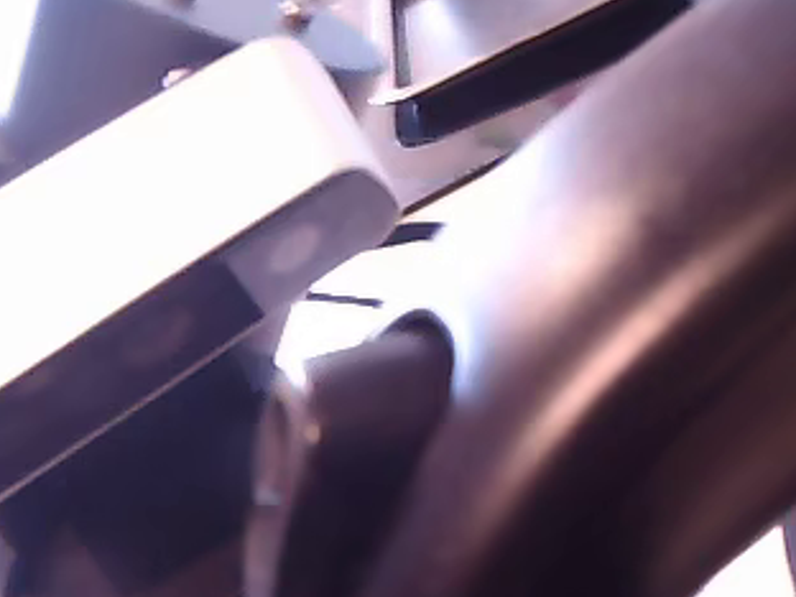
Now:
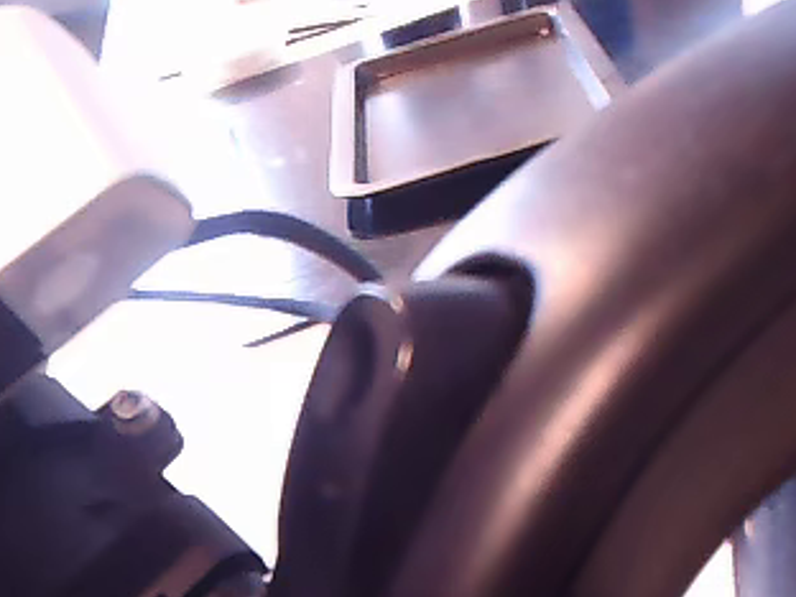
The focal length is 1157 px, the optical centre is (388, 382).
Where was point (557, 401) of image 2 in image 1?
moved
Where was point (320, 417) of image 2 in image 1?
moved
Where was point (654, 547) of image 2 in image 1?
moved
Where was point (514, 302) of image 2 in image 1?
moved
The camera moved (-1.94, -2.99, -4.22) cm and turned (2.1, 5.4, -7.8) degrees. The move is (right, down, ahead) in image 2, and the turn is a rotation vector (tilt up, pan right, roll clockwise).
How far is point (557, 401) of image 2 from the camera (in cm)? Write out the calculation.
In image 1: it moved, so can't triangulate
Depth ≈ 7.8 cm
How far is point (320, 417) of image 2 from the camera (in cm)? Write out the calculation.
In image 1: it moved, so can't triangulate
Depth ≈ 8.7 cm
